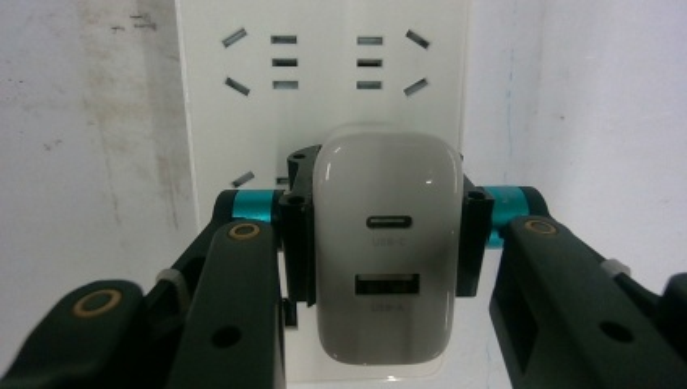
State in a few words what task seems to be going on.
Plugging in or unplugging a charger
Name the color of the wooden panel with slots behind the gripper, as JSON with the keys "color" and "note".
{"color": "white", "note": "The slotted panel is a power outlet panel that looks like plastic, not wood."}
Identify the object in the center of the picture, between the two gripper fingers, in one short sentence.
It is a white USB charger.
How much distance separates the camera from the white charger at 381,250?
It's about 3.3 inches away.
Now find how far the spot at pixel 566,329 is from the spot at pixel 354,303.
Just about 1.9 inches.
